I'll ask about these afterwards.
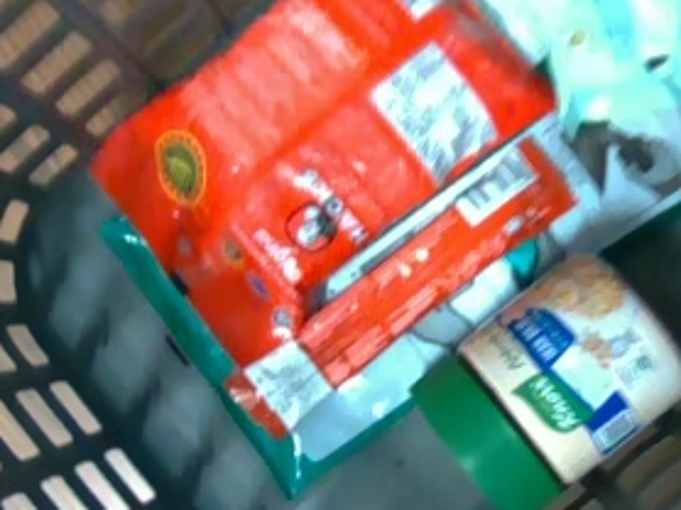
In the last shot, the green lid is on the right.
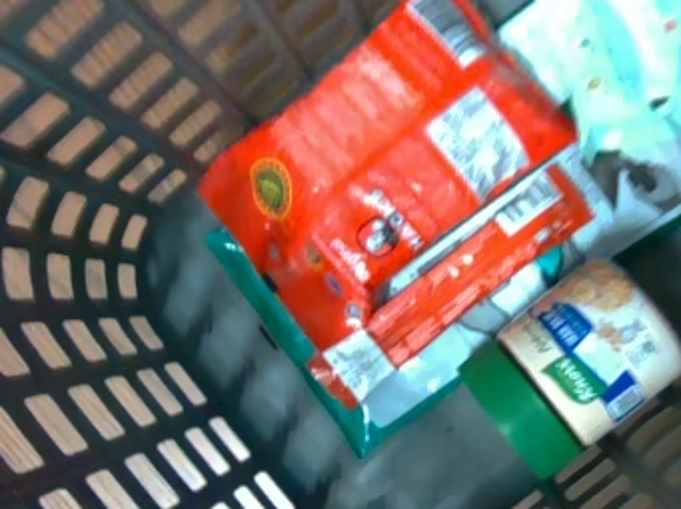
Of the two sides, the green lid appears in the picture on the right.
